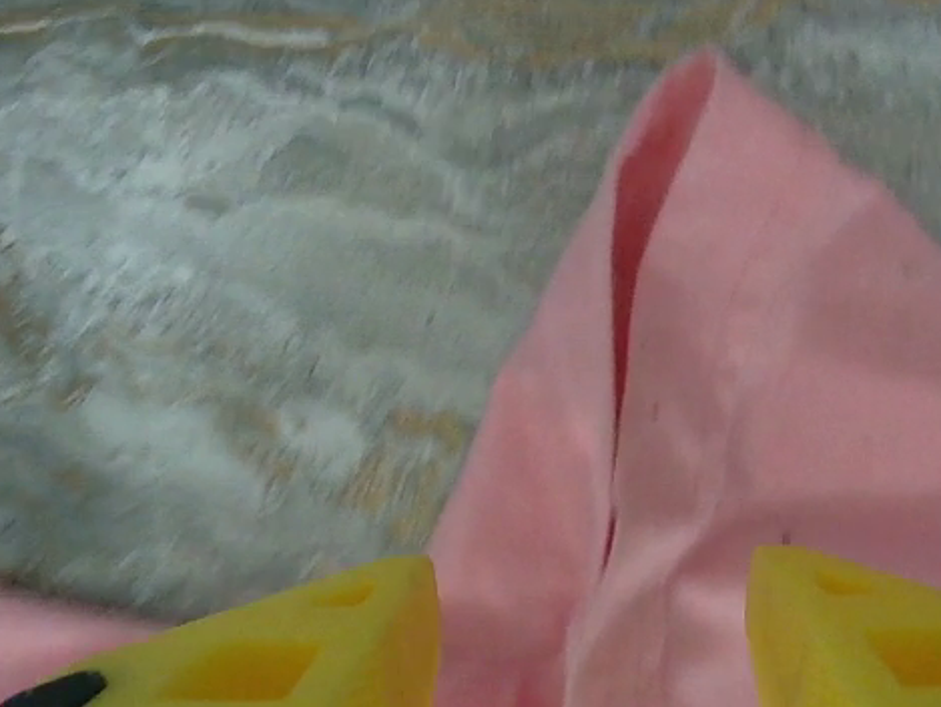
If the end effector wanted to touch the pink cloth at x=753, y=360, how should it shift along each of its own axes?
A) left 2.4 cm, then up 1.2 cm, then forward 3.2 cm
B) right 2.4 cm, then up 1.2 cm, then forward 3.2 cm
B)
